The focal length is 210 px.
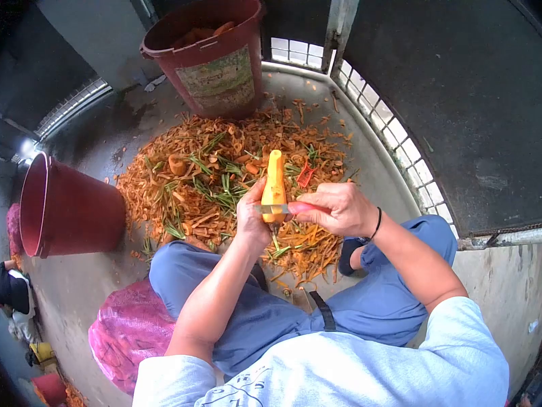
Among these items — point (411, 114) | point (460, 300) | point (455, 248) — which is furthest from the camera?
point (411, 114)

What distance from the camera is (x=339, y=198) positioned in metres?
0.299

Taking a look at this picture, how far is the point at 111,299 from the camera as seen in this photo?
2.258 feet

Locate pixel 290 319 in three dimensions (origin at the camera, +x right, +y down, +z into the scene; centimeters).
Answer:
(4.2, 26.3, 41.8)

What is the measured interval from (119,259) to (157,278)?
74.9 centimetres

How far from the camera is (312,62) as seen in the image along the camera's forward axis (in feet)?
2.954

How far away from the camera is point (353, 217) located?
301 millimetres

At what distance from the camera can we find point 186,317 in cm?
29.9

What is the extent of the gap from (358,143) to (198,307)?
916 millimetres

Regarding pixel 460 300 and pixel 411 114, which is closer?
pixel 460 300

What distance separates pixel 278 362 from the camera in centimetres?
23.7

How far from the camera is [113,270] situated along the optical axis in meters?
0.833

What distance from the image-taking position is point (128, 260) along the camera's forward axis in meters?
0.845

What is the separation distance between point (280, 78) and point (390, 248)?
104.1 cm

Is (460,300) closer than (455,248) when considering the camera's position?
Yes

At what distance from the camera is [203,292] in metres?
0.329

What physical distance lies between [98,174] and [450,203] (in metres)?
1.796

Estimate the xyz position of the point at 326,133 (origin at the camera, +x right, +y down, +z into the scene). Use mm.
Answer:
(257, -329, 909)

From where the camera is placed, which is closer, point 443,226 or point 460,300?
point 460,300

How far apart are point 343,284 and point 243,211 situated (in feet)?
2.139

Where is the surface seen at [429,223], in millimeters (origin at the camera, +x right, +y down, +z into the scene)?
(325, 41, 334)

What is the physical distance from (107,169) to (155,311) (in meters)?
0.865

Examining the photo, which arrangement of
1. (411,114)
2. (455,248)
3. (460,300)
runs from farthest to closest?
(411,114), (455,248), (460,300)
